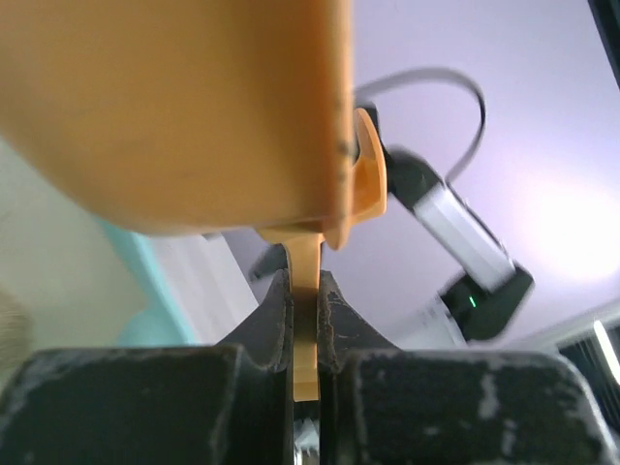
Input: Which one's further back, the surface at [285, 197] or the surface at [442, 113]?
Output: surface at [442, 113]
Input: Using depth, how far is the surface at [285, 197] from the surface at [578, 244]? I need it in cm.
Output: 102.4
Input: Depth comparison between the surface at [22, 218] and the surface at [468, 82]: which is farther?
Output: surface at [468, 82]
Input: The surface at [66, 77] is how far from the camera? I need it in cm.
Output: 6.4
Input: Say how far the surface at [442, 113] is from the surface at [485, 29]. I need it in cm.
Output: 19.6
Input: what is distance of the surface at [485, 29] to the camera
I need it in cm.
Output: 81.1
